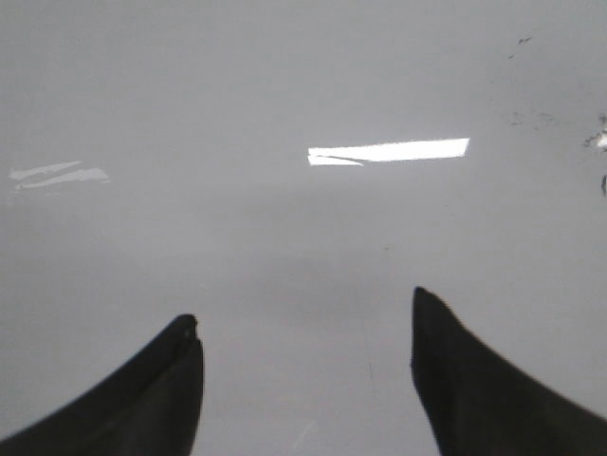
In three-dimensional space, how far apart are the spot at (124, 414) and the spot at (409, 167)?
312 mm.

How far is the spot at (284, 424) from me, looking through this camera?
360 mm.

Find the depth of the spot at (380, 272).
355 mm.

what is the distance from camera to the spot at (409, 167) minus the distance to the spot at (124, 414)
284 mm.

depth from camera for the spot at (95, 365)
398 mm.

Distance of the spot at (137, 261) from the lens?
385 mm.

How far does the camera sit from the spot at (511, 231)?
346 mm.

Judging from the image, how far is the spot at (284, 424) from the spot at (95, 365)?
168 mm.

